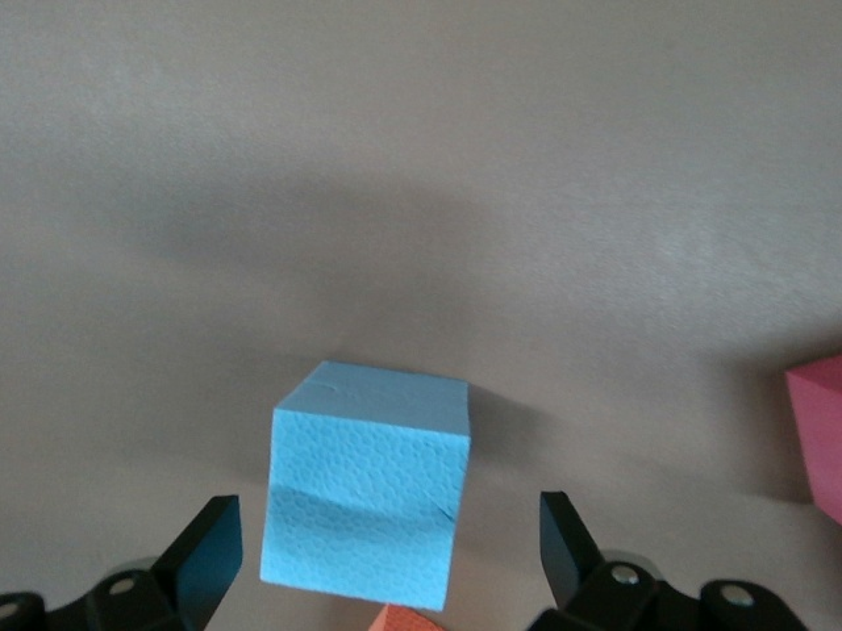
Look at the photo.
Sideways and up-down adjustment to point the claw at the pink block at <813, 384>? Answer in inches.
5.9 to the right, then 1.3 up
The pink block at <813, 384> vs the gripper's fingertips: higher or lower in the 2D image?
higher
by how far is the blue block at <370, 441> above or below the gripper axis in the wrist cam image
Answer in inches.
1.0 up
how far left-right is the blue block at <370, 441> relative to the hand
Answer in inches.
0.2 to the left
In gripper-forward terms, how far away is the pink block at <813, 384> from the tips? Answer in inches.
0.8
